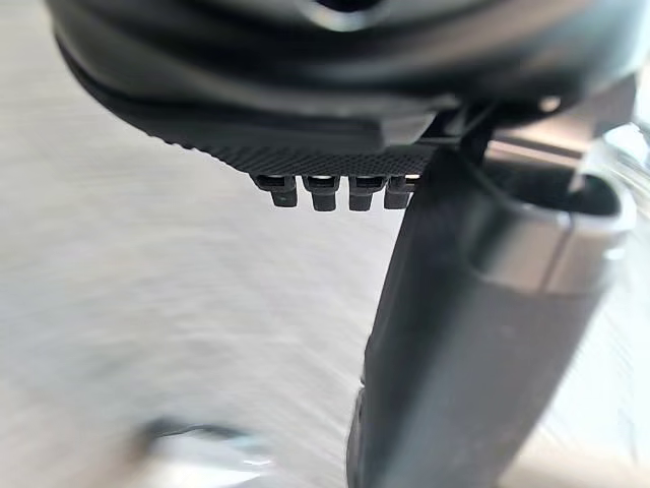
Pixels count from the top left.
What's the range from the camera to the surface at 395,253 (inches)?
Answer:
roughly 2.5 in
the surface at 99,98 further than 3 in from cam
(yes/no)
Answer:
no
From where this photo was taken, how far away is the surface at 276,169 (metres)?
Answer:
roughly 0.066 m
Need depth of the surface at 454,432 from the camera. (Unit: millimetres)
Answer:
roughly 61 mm
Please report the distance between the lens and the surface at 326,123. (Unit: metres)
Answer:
roughly 0.044 m
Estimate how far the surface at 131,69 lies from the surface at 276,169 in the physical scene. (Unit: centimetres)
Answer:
roughly 3.0 cm
